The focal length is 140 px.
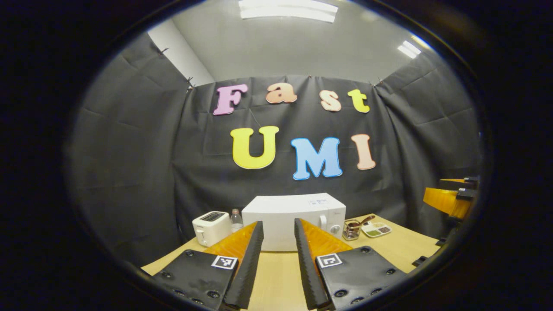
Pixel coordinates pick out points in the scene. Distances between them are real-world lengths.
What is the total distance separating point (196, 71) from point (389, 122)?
3.011 m

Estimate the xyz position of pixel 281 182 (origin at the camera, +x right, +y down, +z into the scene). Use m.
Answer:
(0.026, 0.185, 0.907)

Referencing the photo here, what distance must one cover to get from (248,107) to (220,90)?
1.397ft

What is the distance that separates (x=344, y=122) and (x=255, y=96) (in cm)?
78.9

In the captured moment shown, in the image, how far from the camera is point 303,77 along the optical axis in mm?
1148

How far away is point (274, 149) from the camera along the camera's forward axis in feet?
3.109

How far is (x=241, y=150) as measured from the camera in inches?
37.10

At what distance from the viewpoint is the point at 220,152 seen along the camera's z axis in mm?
935

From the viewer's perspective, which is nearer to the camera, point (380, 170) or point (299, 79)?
point (380, 170)

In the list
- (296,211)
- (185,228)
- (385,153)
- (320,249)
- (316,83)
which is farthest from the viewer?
(316,83)

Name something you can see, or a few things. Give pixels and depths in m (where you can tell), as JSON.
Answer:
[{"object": "toaster", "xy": [211, 226], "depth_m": 0.522}, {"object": "wire cup", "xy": [352, 230]}, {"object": "divided dish", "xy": [376, 228], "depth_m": 0.536}, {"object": "worktop", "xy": [389, 255]}]

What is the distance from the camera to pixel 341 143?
0.963 meters

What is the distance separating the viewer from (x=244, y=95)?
1.085 meters

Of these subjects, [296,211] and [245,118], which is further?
[245,118]

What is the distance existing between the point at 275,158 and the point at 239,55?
2426 mm

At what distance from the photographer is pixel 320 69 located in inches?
78.21

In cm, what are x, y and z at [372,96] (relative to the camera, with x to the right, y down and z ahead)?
(103.2, -76.1, 108.8)

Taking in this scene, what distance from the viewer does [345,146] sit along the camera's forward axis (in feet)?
3.140
